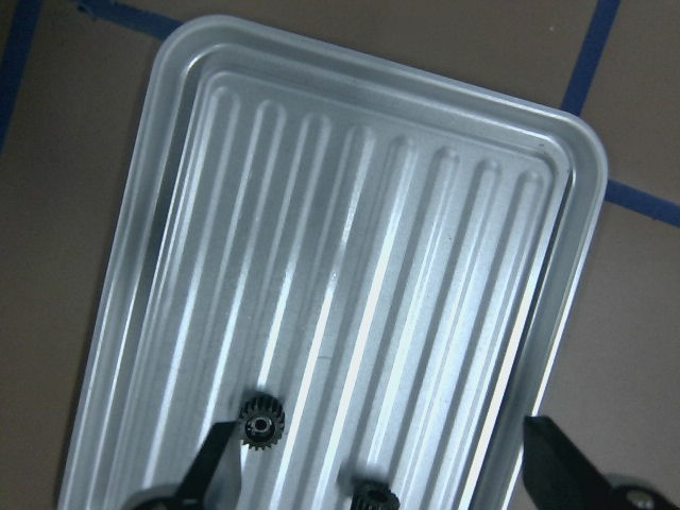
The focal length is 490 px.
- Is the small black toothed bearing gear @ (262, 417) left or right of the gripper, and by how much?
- 4.8 centimetres to the left
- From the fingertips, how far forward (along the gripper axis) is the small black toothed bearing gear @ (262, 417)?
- about 6.0 centimetres
